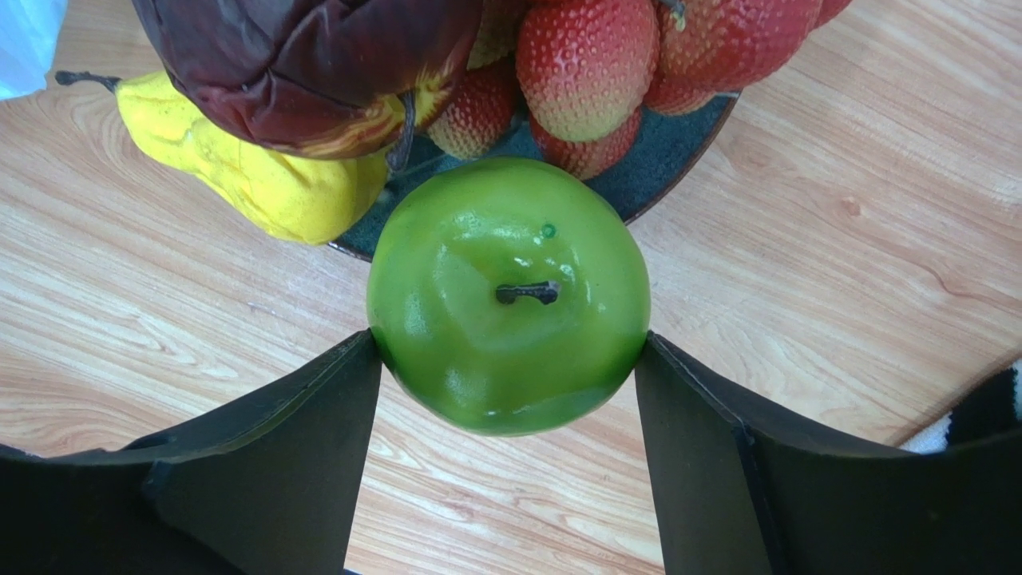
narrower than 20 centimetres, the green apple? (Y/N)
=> Y
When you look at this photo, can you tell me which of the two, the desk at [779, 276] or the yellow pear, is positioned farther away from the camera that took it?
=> the desk
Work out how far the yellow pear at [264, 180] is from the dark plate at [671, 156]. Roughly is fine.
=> 13 centimetres
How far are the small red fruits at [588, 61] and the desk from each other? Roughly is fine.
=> 15 centimetres
